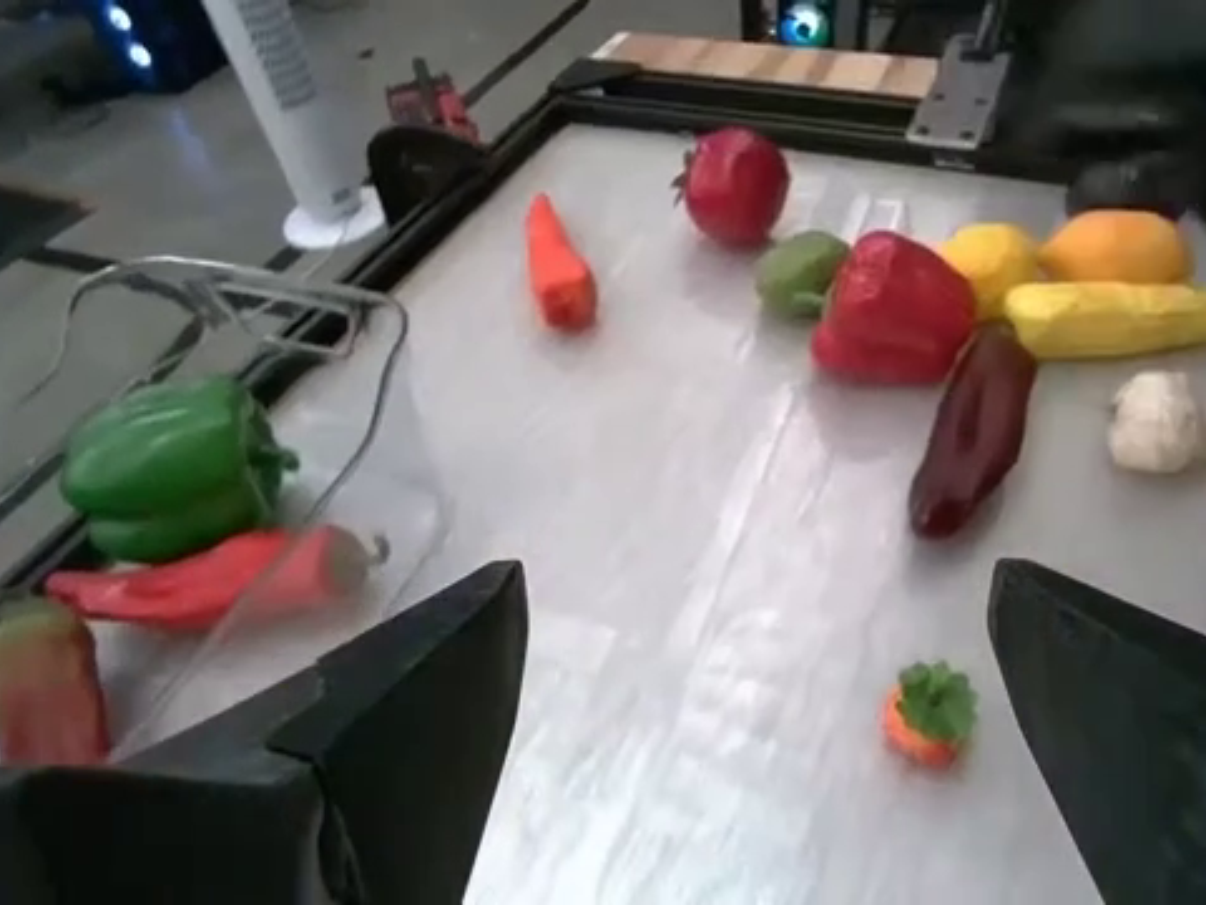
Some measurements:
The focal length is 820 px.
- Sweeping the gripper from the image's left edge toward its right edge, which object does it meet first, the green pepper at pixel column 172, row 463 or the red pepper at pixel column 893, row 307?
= the green pepper
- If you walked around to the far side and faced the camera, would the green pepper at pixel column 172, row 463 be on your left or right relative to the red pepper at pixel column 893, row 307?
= right
